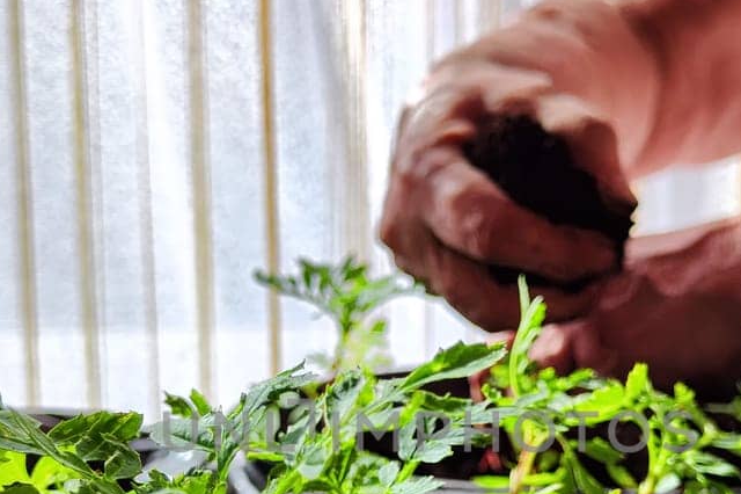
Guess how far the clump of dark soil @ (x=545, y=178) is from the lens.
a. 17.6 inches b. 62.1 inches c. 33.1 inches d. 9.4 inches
a. 17.6 inches
